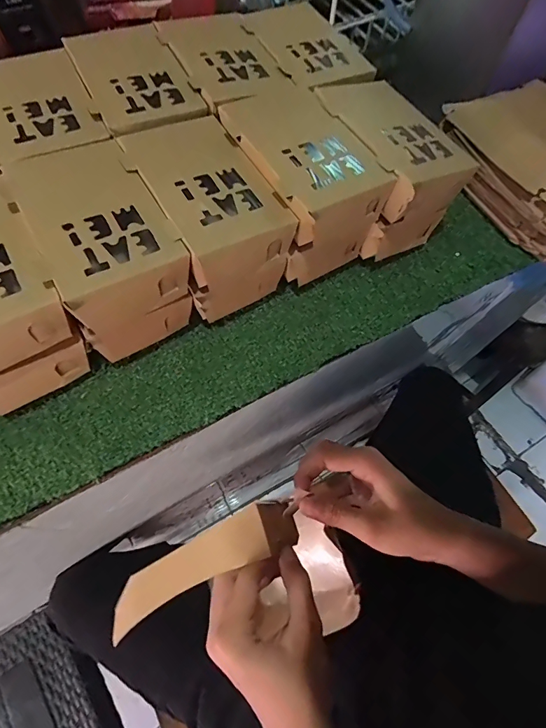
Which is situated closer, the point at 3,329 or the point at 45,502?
the point at 3,329

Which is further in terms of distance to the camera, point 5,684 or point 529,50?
point 5,684

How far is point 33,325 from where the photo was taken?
0.271 meters

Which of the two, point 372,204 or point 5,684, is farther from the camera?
point 5,684

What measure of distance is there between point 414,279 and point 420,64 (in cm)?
34.3

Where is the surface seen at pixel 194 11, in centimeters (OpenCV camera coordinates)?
(-9.0, -40.3, 45.1)

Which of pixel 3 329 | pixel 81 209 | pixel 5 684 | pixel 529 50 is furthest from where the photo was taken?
pixel 5 684

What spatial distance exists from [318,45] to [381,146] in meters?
0.179

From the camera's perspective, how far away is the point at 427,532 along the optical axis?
0.966ft

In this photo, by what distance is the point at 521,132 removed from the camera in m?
0.424

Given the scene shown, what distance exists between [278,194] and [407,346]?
1.299ft

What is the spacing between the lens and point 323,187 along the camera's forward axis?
1.031 feet

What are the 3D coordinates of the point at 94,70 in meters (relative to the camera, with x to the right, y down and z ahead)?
(-0.167, -0.275, 0.369)

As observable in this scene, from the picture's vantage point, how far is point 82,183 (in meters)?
0.307

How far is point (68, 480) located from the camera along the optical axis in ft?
1.031

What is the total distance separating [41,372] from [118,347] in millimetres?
60

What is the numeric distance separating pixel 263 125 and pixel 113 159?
0.130m

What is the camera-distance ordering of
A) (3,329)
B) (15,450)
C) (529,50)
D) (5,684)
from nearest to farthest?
(3,329) → (15,450) → (529,50) → (5,684)

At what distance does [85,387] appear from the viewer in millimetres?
351

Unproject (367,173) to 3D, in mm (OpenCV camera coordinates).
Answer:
(79, -158, 329)

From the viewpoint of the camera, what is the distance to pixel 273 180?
0.323 meters

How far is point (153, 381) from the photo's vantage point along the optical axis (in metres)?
0.355

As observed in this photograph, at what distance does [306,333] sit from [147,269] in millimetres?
164
